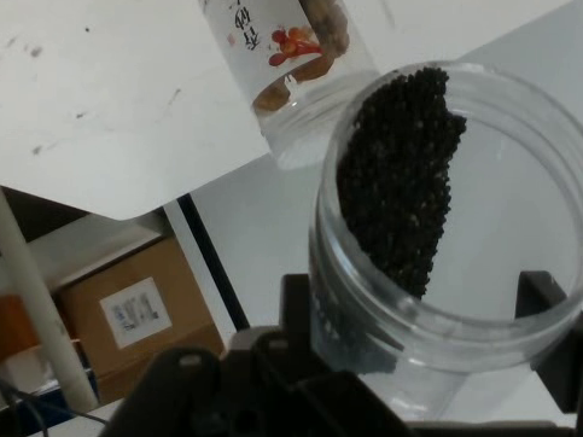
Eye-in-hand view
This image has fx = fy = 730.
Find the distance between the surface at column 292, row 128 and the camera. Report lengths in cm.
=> ~32.5 cm
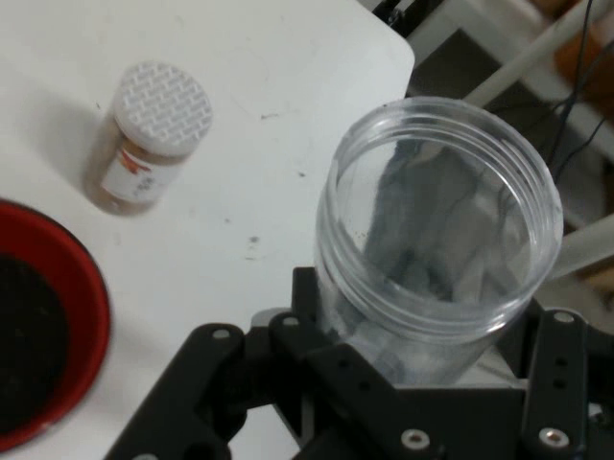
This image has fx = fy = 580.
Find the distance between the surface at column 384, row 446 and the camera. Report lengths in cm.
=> ~9.2 cm
